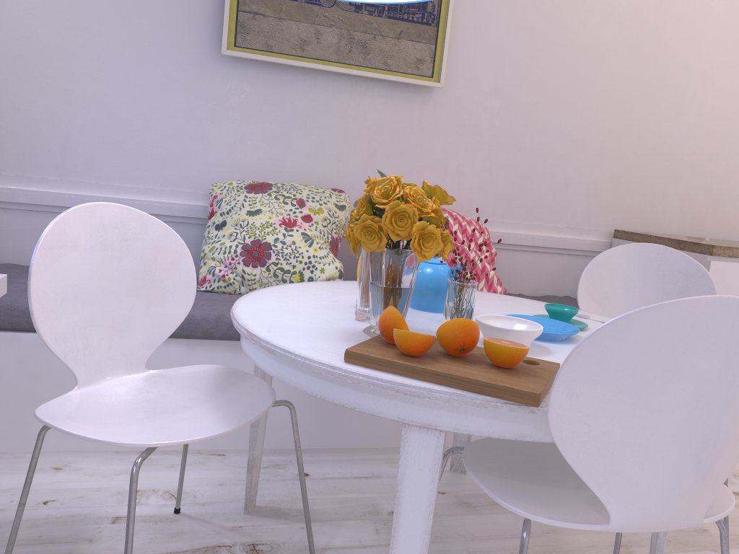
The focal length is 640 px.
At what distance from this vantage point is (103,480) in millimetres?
1892

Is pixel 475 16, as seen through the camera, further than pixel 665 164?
No

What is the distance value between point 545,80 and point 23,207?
237 cm

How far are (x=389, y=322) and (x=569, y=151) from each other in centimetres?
230

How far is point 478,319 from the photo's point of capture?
1399 mm

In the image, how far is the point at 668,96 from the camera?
325cm

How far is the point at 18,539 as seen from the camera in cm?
156

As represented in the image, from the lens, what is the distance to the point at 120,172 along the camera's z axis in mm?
2633

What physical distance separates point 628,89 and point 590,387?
2.65 m

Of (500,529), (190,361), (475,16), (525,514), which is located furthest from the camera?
(475,16)

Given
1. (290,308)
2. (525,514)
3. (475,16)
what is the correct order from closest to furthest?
(525,514)
(290,308)
(475,16)

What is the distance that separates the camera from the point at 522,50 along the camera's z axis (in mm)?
3000

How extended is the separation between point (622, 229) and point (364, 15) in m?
1.69

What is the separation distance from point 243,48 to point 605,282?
1687mm

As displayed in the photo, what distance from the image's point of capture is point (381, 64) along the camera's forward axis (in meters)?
2.77

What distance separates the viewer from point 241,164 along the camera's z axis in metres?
2.75

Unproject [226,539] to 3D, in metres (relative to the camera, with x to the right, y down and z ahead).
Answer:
(-0.37, 0.68, 1.66)

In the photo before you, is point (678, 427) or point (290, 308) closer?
point (678, 427)

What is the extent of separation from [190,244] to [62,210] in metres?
0.52

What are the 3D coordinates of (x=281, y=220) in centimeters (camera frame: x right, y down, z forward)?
(-34, -22, 245)

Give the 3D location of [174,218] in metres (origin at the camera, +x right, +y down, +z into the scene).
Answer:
(-0.83, -0.25, 2.71)

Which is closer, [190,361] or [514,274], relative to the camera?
[190,361]

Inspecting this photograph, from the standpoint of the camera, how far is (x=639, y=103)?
3.21 meters
